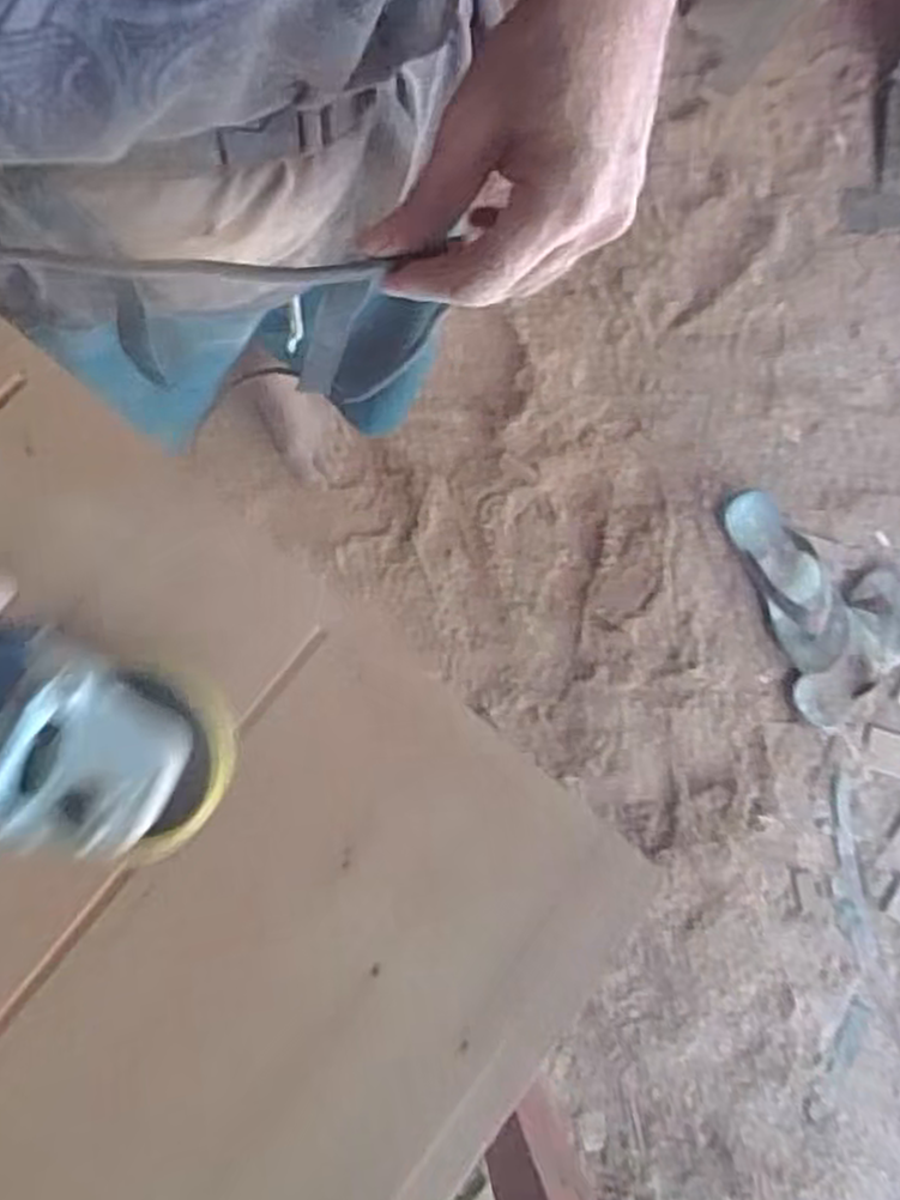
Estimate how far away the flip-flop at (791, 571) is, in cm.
132.6
